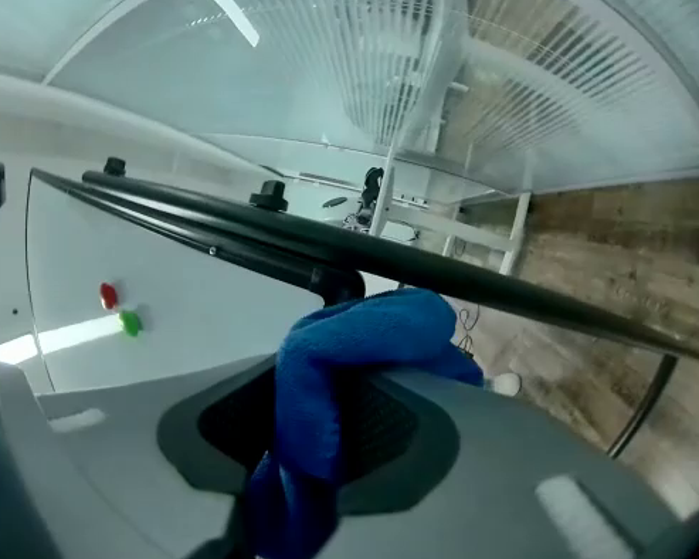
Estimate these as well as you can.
What distance separates the black frame bar located at [291, 248] from the camera? Answer in cm. No need to be exact. Spell it out.
Answer: Twelve centimetres
Between the cloth located at [348, 361] and the point at [506, 195], which is nearer the lens?
Answer: The cloth located at [348, 361]
Which object lies further away from the lens, the point at [309, 271] or the point at [128, 319]?
Answer: The point at [128, 319]
